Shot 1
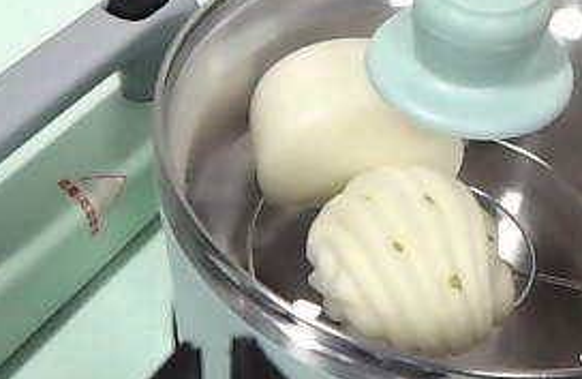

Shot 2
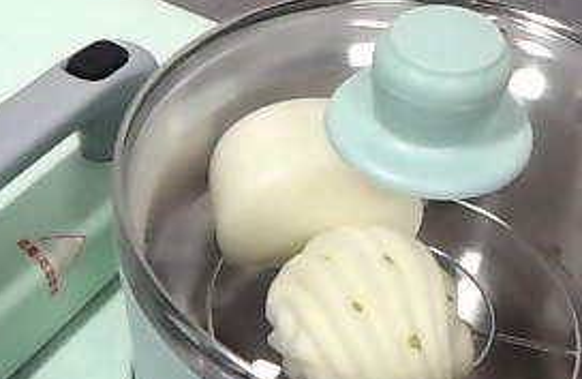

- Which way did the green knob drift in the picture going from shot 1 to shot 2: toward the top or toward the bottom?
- toward the bottom
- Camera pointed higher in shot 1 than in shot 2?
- no
